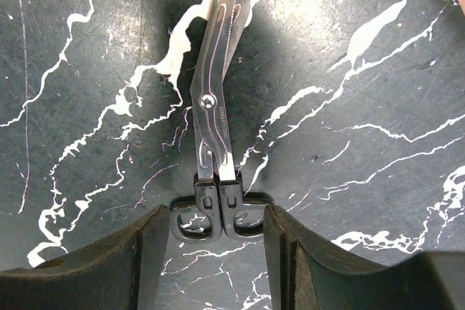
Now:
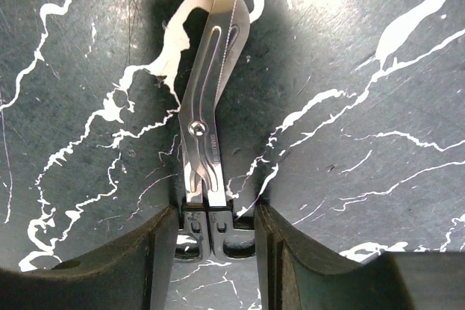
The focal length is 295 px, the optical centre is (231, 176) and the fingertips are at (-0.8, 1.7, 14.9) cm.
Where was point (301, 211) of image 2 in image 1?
[290, 200]
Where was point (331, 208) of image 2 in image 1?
[317, 197]
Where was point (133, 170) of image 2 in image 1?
[138, 161]
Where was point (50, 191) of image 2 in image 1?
[63, 181]
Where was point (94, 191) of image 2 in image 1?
[102, 181]
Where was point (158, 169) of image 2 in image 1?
[161, 159]
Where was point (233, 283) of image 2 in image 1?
[229, 275]
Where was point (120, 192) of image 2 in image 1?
[126, 182]
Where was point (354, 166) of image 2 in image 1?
[336, 157]
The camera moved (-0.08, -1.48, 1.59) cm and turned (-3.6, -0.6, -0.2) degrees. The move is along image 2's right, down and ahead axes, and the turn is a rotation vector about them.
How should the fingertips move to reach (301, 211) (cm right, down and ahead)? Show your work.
Same point in image 1: (290, 200)
Lens distortion: small
Corrected for the turn = (290, 200) rotated by (3.6, 0.6, 0.2) degrees = (293, 182)
Parallax in y = 182 - 211 = -29 px
Pixels from centre = 182 - 176 = 6 px
Depth = (focal length * move down - pixels from centre * move ahead) / parallax = (295 * (-1.48) - 6 * 1.59) / (-29) = (-436.6 - 9.54) / (-29) = -446.14 / (-29) = 15.4 cm
Right of the camera = (x - centre x) * depth / focal length = (301 - 231) * 15.4 / 295 = 3.7 cm
Down from the camera = (y - centre y) * depth / focal length = (211 - 176) * 15.4 / 295 = 1.8 cm
Offset = (right, down, depth) - fingertips = (3.7, 1.8, 15.4) - (-0.8, 1.7, 14.9) = (4.5, 0.1, 0.5) cm
Between the fingers? maybe
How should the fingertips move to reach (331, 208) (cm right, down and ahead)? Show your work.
Same point in image 1: (317, 197)
Lens distortion: small
Corrected for the turn = (317, 197) rotated by (3.6, 0.6, 0.2) degrees = (320, 179)
Parallax in y = 179 - 208 = -29 px
Pixels from centre = 179 - 176 = 3 px
Depth = (focal length * move down - pixels from centre * move ahead) / parallax = (295 * (-1.48) - 3 * 1.59) / (-29) = (-436.6 - 4.77) / (-29) = -441.37 / (-29) = 15.2 cm
Right of the camera = (x - centre x) * depth / focal length = (331 - 231) * 15.2 / 295 = 5.2 cm
Down from the camera = (y - centre y) * depth / focal length = (208 - 176) * 15.2 / 295 = 1.6 cm
Offset = (right, down, depth) - fingertips = (5.2, 1.6, 15.2) - (-0.8, 1.7, 14.9) = (6.0, -0.1, 0.3) cm
Between the fingers? no
